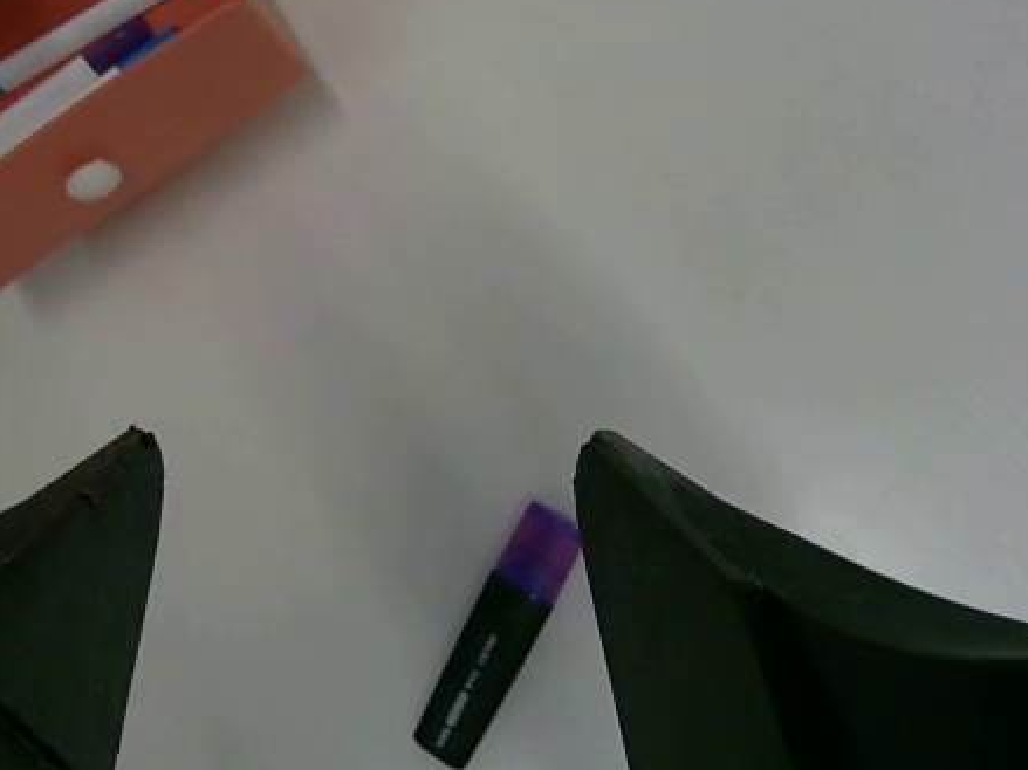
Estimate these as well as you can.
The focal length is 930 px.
object length the purple highlighter at column 518, row 597: 10 cm
